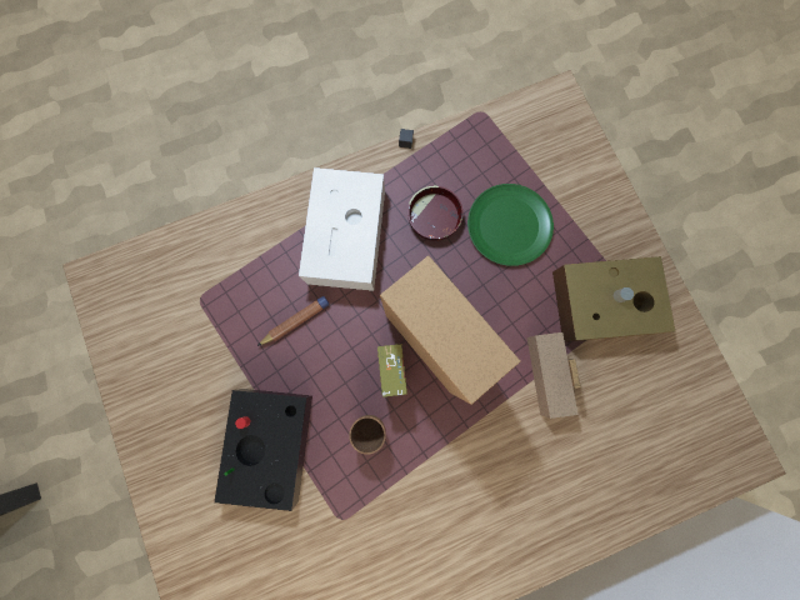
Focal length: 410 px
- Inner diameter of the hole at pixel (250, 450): 4.5 cm
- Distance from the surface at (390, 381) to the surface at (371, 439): 13.1 cm
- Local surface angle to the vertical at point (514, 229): 90°
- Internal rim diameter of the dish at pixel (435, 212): 9.0 cm
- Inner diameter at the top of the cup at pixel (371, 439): 4.9 cm
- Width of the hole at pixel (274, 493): 3.0 cm
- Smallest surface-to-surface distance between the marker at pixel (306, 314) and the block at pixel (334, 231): 1.9 cm
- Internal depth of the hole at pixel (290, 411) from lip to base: 2.4 cm
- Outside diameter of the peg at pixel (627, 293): 2.0 cm
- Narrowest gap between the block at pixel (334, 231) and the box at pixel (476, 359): 4.7 cm
